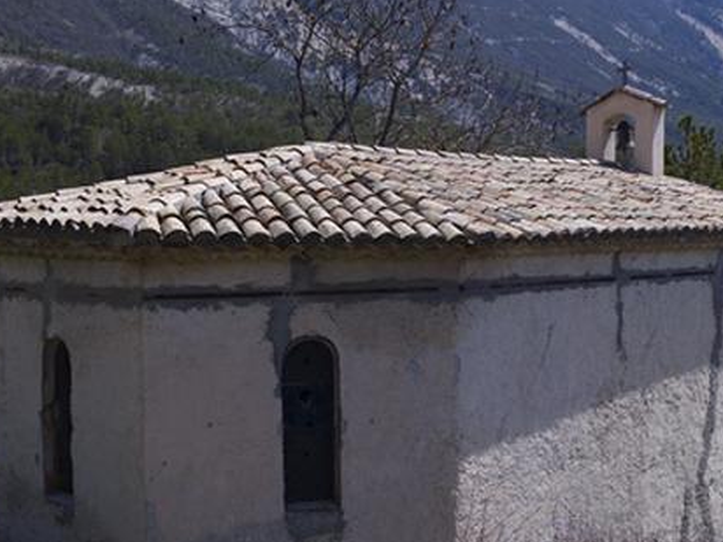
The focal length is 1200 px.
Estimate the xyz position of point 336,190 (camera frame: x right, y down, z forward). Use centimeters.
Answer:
(-20, -66, 997)

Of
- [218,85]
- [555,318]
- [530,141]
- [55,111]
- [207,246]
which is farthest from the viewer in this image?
[218,85]

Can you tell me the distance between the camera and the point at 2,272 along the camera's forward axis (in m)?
10.8

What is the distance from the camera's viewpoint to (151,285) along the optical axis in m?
9.16

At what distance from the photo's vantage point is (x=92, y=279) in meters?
9.70

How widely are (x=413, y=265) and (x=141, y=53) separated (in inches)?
2930

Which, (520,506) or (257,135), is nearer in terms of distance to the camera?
(520,506)

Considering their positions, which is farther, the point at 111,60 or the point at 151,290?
the point at 111,60

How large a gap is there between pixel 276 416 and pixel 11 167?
4238 centimetres

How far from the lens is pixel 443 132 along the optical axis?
27.6m

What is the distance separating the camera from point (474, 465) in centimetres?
966

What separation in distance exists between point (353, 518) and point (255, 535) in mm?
783

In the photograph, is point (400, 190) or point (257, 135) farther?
point (257, 135)

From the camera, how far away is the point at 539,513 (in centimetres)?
1034

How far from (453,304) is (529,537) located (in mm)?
2280

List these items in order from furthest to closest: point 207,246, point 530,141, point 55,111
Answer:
point 55,111 > point 530,141 > point 207,246

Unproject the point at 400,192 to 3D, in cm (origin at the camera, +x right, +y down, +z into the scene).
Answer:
(33, -65, 997)

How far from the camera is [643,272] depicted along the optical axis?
38.1 feet

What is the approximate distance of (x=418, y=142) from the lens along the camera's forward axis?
27.1 metres

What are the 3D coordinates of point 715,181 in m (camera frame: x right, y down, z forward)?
(7.98, -2.02, 26.91)

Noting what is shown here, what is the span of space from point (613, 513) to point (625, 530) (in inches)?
11.7

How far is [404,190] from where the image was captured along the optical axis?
10.0 m

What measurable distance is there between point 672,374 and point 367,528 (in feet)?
13.8
